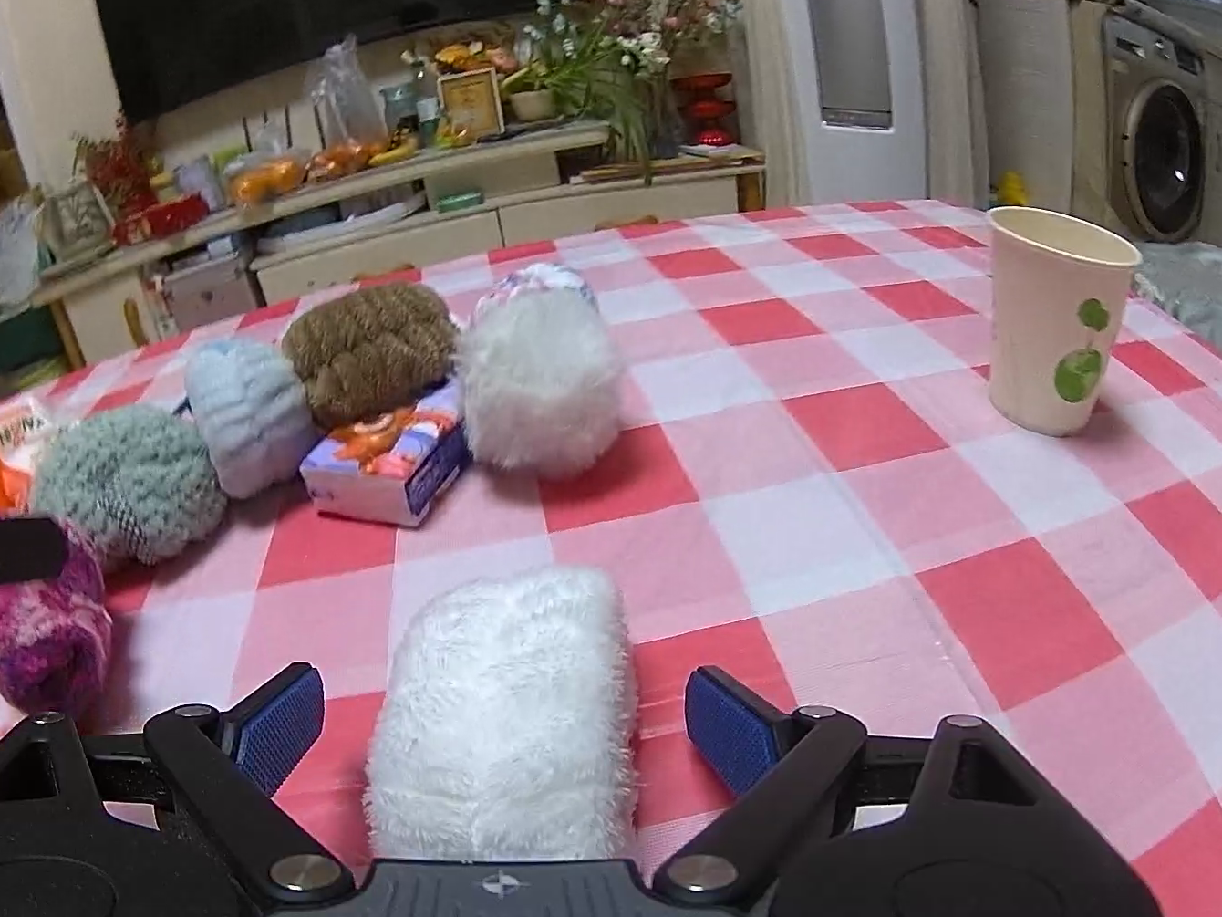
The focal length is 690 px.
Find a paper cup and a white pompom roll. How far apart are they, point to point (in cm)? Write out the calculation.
Paper cup: at (1056, 329), depth: about 18.0 cm
White pompom roll: at (540, 390), depth: about 21.0 cm
Difference across the image: about 18.7 cm
Depth difference = 21.0 - 18.0 = 3.0 cm
Straight-line distance = sqrt(difference across the image^2 + depth difference^2) = sqrt(18.7^2 + 3.0^2) = 18.9 cm
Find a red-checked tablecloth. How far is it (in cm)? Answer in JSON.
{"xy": [909, 498], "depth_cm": 20.1}
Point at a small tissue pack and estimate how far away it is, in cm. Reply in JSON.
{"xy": [396, 467], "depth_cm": 22.7}
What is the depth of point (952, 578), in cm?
17.0
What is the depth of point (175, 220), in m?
1.194
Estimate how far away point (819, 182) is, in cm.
110.8
